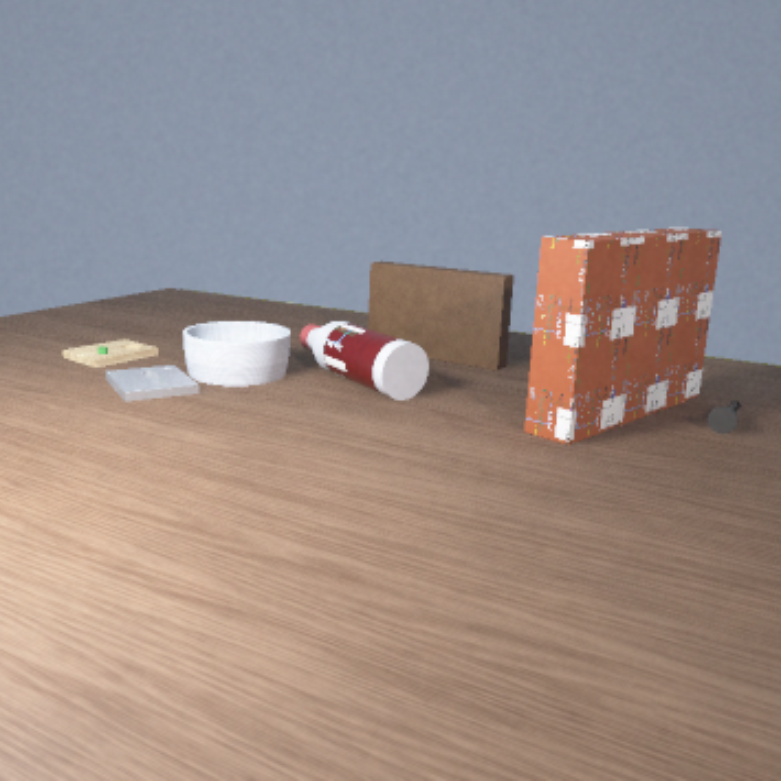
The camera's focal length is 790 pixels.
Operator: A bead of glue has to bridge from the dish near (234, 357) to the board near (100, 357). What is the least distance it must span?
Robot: 7.2 cm
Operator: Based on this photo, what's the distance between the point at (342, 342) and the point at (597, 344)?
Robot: 26.4 cm
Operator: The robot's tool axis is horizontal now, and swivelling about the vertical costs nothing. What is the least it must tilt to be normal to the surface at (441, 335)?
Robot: 0 deg
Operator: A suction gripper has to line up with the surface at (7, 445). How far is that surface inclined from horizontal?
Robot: 0 deg
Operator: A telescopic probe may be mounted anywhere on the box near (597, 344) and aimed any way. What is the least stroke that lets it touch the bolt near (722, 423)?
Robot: 4.8 cm
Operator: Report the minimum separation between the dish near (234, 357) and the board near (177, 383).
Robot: 0.9 cm
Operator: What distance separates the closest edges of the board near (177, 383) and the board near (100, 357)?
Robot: 5.4 cm
